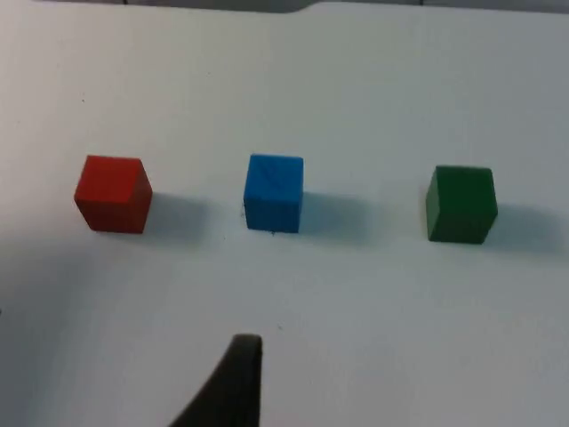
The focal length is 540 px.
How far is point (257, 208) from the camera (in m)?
0.482
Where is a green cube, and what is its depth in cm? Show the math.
Location: (460, 196)
Edge pixels: (460, 242), (463, 166)
Size in the image = √((463 − 460)² + (242 − 166)²) = 76 px
Real size ≈ 6.8 cm
Distance = focal length × real size / size in the image = 540 × 6.8 / 76 = 48.3 cm
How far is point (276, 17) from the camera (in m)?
0.684
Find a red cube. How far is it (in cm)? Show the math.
Location: (113, 193)
Edge pixels: (76, 192), (151, 197)
Size in the image = √((151 − 76)² + (197 − 192)²) = 75 px
Real size ≈ 7.1 cm
Distance = focal length × real size / size in the image = 540 × 7.1 / 75 = 51.1 cm
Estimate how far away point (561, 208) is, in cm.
51.9
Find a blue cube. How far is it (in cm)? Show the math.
Location: (273, 186)
Edge pixels: (270, 230), (276, 156)
Size in the image = √((276 − 270)² + (230 − 156)²) = 74 px
Real size ≈ 7.0 cm
Distance = focal length × real size / size in the image = 540 × 7.0 / 74 = 51.1 cm
